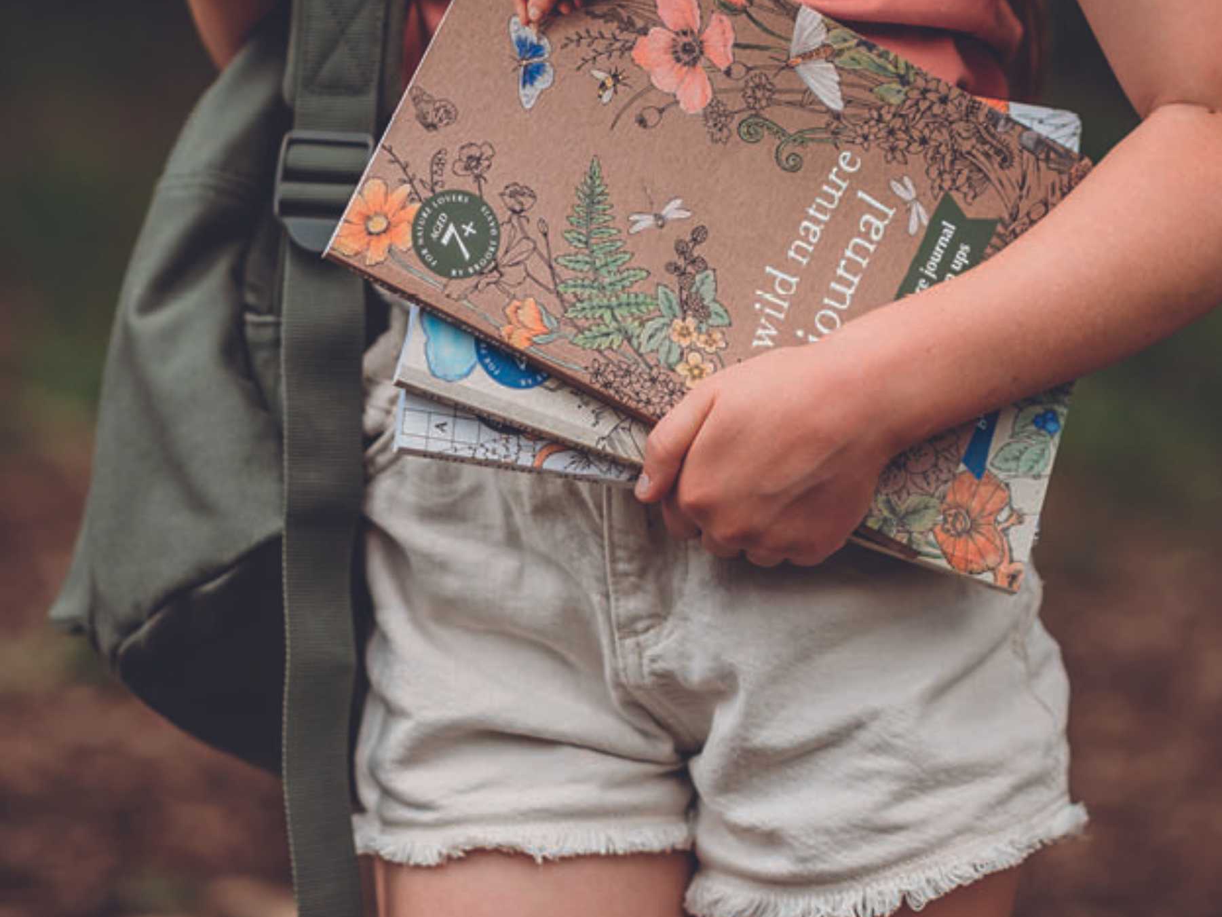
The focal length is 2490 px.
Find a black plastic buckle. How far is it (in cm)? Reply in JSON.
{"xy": [317, 182], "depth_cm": 93.0}
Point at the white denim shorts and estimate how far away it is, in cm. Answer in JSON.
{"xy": [692, 699], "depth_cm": 92.3}
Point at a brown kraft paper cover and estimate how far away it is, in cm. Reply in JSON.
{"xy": [677, 175], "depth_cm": 86.8}
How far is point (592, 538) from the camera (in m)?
0.92
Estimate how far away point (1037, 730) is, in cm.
93.8
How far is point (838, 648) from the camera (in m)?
0.91
